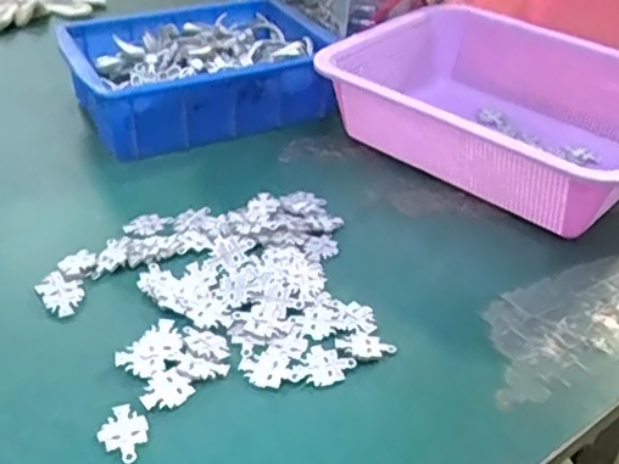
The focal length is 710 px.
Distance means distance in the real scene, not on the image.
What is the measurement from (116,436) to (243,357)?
88 mm

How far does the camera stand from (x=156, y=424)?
15.68 inches

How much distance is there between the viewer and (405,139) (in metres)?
0.601

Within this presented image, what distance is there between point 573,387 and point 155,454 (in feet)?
0.823

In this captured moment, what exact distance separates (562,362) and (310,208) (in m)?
0.222

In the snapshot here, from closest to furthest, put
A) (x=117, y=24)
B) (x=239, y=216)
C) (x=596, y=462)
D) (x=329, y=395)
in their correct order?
(x=329, y=395)
(x=239, y=216)
(x=117, y=24)
(x=596, y=462)

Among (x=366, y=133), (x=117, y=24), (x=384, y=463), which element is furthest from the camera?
(x=117, y=24)

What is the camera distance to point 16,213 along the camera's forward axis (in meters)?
0.567

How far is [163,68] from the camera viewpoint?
62.4 cm

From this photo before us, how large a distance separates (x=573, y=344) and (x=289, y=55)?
1.174 ft

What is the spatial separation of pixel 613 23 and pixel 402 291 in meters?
0.582

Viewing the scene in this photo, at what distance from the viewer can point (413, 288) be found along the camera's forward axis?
499 mm

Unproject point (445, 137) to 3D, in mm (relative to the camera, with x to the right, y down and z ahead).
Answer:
(107, -75, 557)

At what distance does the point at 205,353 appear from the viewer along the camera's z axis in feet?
1.431

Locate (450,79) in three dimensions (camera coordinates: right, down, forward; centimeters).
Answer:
(14.4, -15.6, 72.3)

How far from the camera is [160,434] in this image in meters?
0.393

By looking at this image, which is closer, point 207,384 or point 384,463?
point 384,463

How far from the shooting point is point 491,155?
20.82 inches

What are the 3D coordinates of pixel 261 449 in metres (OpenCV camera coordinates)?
(-0.026, 0.119, 0.386)

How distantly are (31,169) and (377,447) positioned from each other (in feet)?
1.340

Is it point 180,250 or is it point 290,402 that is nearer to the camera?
point 290,402

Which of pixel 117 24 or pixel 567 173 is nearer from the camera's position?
pixel 567 173

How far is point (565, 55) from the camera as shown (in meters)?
0.698
